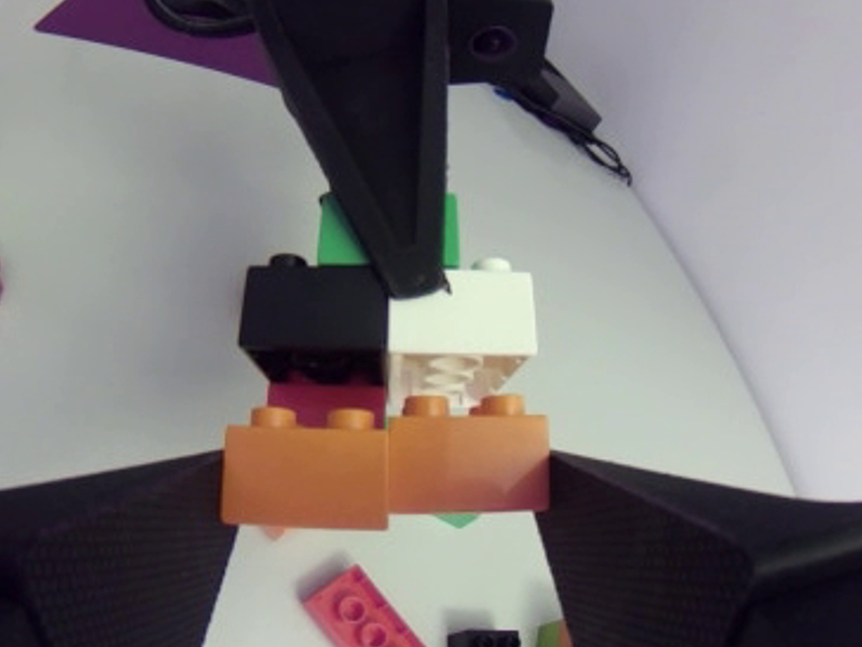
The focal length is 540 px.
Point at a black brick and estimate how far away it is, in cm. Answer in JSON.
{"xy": [313, 314], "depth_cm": 11.3}
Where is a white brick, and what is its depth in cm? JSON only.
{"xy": [462, 330], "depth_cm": 11.2}
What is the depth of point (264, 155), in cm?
41.4
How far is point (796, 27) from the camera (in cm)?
55.2
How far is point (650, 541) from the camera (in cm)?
6.3
